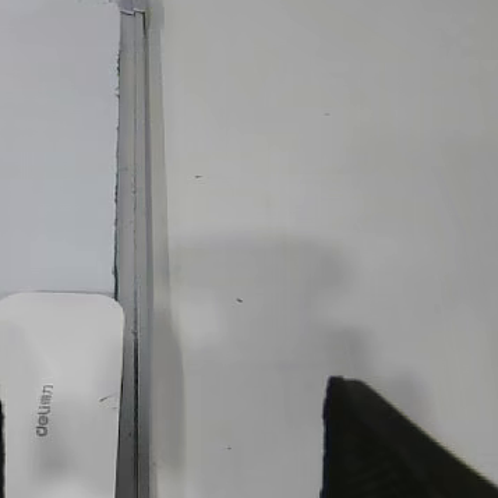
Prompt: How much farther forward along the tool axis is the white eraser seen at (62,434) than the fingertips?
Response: 5.3 in

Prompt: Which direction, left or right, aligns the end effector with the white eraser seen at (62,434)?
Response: left

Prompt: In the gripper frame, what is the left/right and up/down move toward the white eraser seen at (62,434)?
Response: left: 1.5 in, down: 4.0 in

